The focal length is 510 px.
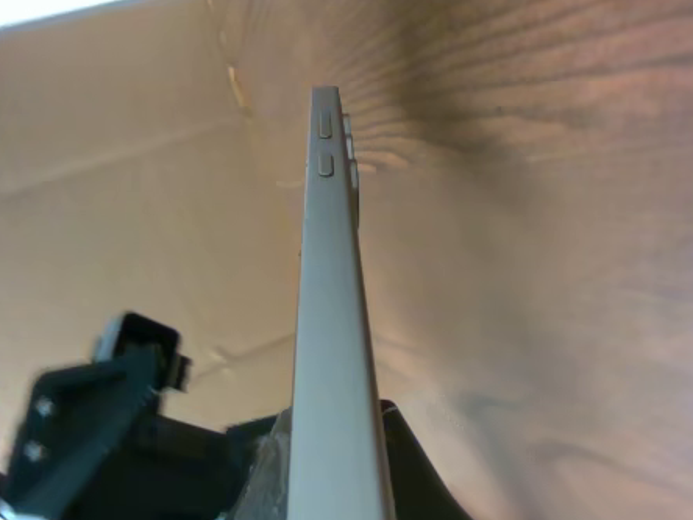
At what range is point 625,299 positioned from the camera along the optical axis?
23.4 centimetres

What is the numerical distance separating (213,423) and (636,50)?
85.5 cm

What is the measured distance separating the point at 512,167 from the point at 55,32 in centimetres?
74.4

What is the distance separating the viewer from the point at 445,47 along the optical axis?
0.289 meters

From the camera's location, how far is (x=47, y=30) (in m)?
0.719

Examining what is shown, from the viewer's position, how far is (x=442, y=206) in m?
0.356

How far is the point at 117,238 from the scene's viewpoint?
30.81 inches

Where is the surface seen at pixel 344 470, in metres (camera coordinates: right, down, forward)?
(0.000, 0.027, 0.066)

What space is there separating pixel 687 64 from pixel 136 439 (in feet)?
0.915

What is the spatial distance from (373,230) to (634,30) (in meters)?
0.324

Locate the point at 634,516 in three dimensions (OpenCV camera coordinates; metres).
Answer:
(0.158, 0.141, 0.284)

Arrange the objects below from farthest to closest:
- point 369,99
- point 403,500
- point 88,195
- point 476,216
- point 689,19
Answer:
point 88,195 → point 369,99 → point 476,216 → point 689,19 → point 403,500

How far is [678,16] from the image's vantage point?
0.170 meters

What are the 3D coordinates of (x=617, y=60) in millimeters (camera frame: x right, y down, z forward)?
(102, -75, 195)

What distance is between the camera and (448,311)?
0.405 meters

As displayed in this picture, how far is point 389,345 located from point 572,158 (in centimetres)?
37.6

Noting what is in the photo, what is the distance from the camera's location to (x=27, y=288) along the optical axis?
744 millimetres

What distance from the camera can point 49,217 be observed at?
29.27 inches

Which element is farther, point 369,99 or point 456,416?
point 456,416

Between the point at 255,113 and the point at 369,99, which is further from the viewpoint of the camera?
the point at 255,113

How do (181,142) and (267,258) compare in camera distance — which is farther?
(267,258)

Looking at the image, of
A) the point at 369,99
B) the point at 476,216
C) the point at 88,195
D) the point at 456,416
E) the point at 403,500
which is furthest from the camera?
the point at 88,195

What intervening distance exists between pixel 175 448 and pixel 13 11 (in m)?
0.719
